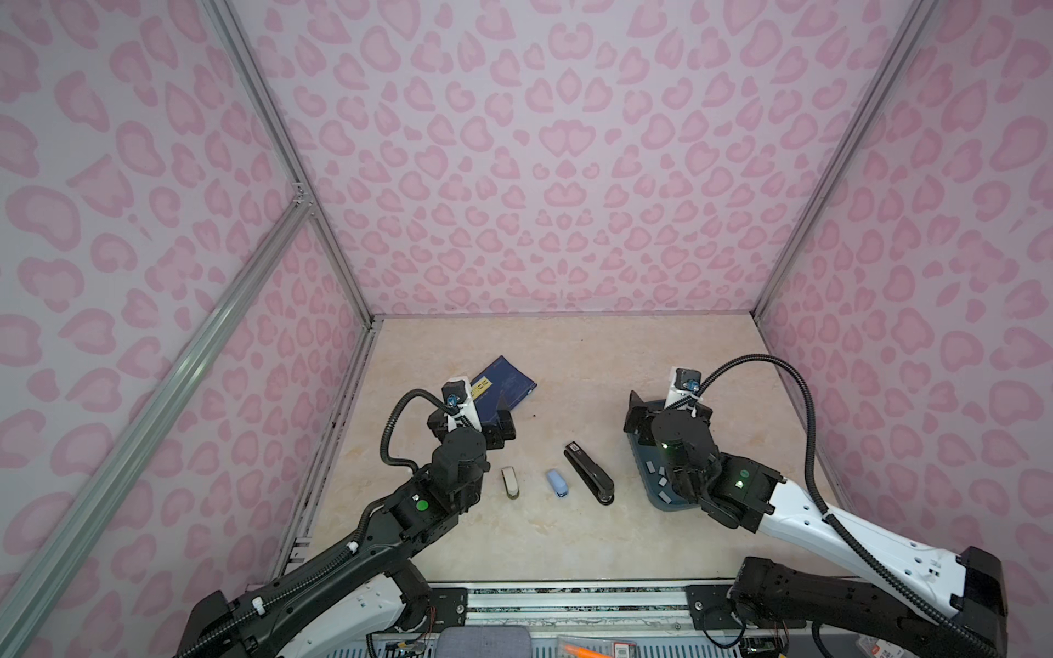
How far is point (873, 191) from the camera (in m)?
0.848
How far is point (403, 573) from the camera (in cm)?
66.6
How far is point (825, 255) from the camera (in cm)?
99.2
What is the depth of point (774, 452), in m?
0.957
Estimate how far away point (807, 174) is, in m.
0.936
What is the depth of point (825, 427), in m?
1.000
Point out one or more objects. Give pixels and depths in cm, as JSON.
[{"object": "aluminium diagonal frame bar", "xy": [218, 328], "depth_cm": 67.3}]
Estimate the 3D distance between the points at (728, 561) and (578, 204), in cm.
83.6
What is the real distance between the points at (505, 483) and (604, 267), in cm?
63.2
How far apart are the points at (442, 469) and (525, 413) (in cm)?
49.9
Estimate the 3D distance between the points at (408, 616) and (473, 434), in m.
0.332
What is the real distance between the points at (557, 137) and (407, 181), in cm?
35.7
